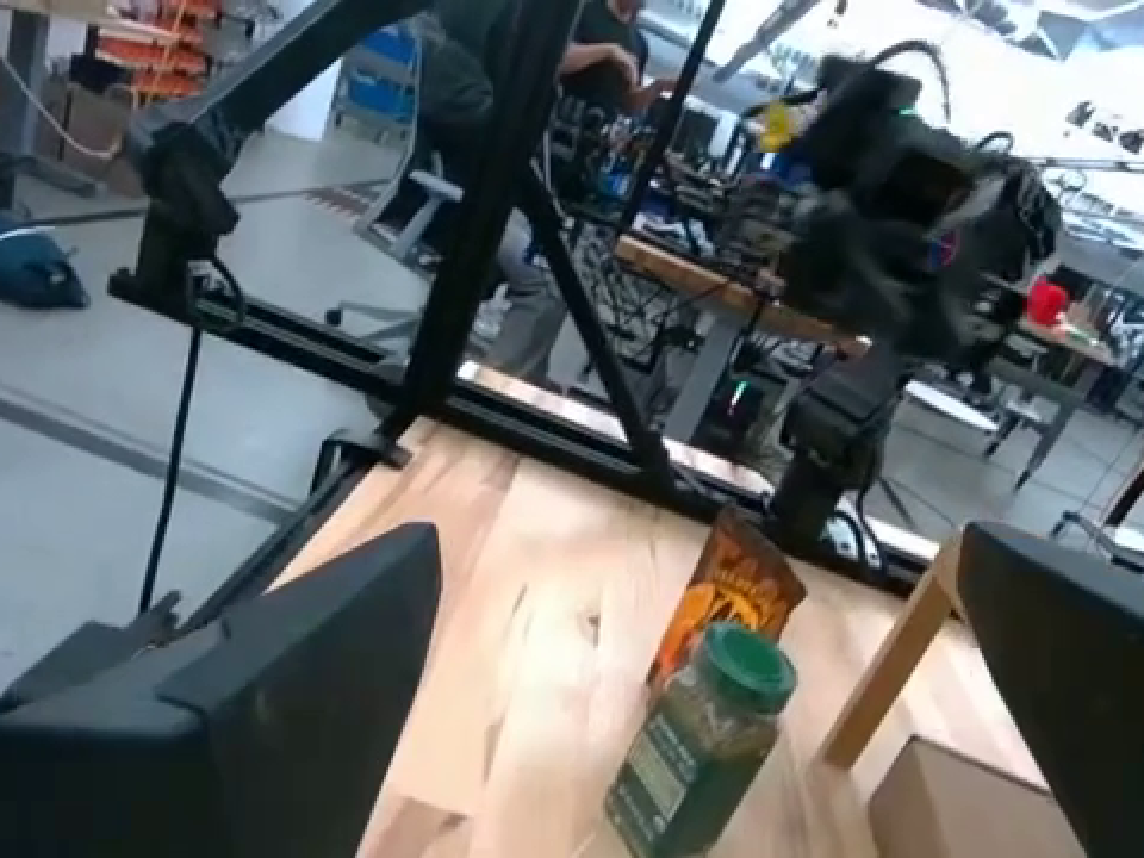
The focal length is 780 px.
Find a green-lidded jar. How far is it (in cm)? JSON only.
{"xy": [704, 742], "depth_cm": 32.0}
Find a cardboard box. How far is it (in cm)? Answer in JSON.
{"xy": [952, 809], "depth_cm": 37.9}
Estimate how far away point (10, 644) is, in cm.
114.6
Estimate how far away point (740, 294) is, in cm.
210.1
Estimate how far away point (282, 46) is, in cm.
63.7
